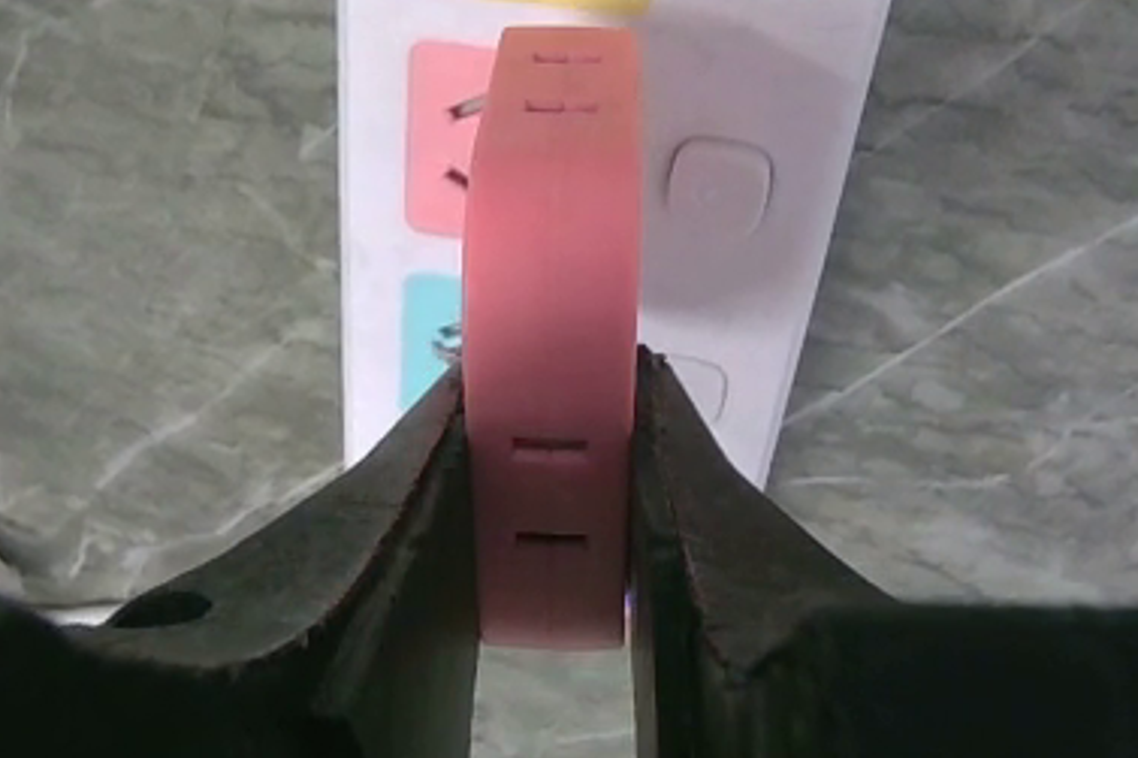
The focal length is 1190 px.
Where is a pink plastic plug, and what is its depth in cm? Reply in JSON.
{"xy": [553, 231], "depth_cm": 11.4}
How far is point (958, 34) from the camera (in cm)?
19.3
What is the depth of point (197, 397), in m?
0.262
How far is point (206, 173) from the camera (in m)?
0.228
